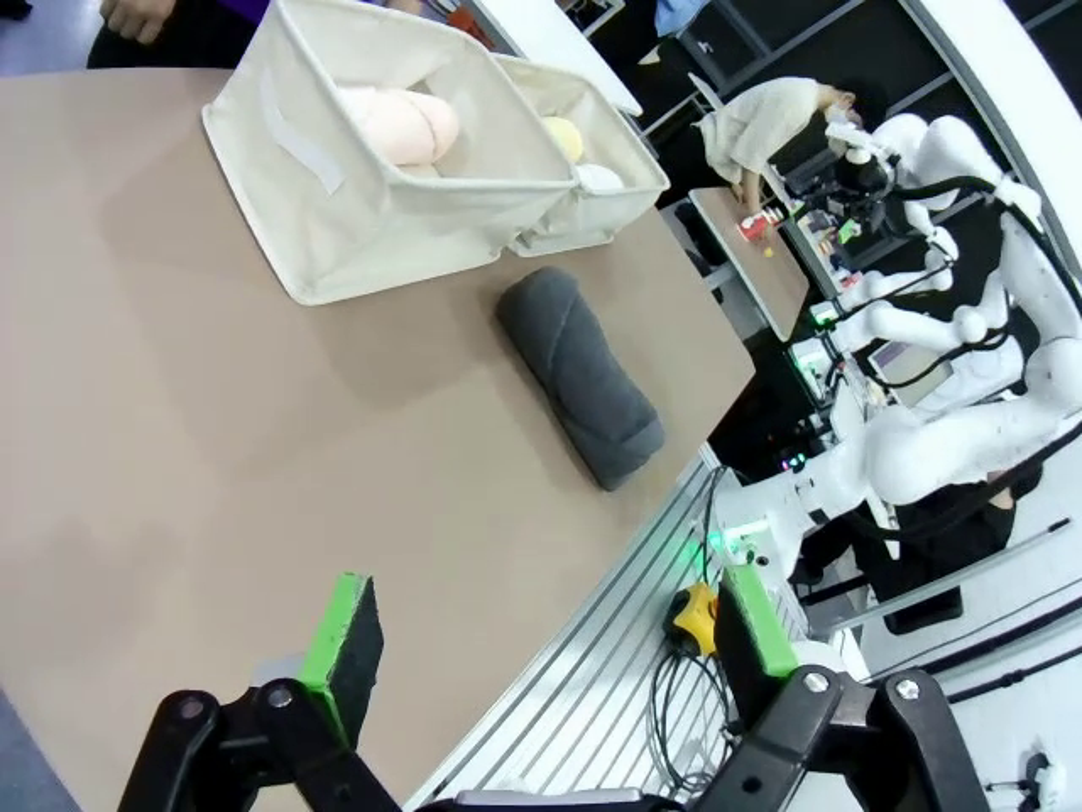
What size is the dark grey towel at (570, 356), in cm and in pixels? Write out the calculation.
Real size ≈ 20.7 cm
Endpoints: (523, 279), (638, 466)
Size in pixels = sqrt((638 - 523)^2 + (466 - 279)^2) = 220 px
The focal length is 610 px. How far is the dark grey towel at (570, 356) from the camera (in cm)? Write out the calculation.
Distance = focal length * real size / size in pixels = 610 * 20.7 / 220 = 57.4 cm
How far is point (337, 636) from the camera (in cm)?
11.2
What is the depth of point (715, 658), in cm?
86.6
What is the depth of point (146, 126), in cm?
38.4
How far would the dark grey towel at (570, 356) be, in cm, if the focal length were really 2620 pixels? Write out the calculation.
Distance = focal length * real size / size in pixels = 2620 * 20.7 / 220 = 246.5 cm
